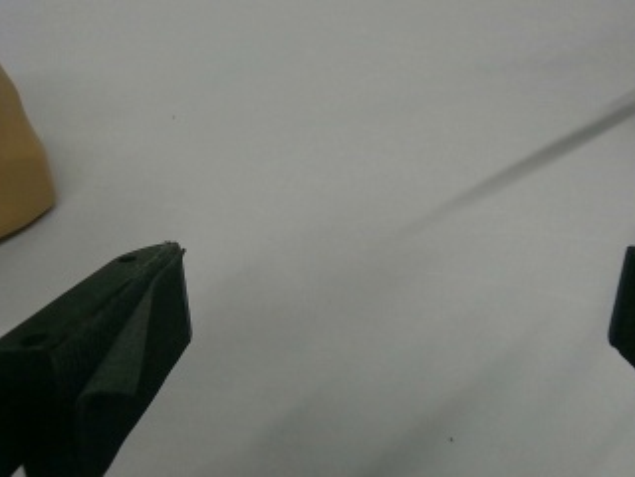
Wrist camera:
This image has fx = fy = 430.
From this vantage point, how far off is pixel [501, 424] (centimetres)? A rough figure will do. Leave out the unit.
13
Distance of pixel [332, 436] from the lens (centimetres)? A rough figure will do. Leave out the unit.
12
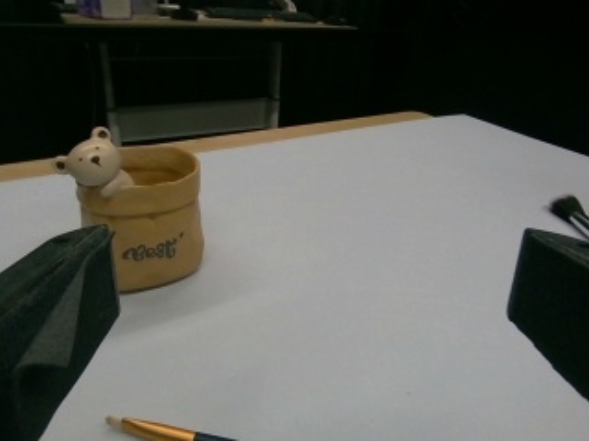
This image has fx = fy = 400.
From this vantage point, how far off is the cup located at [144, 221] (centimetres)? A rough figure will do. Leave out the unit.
24
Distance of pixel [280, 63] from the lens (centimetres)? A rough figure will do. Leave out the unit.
180
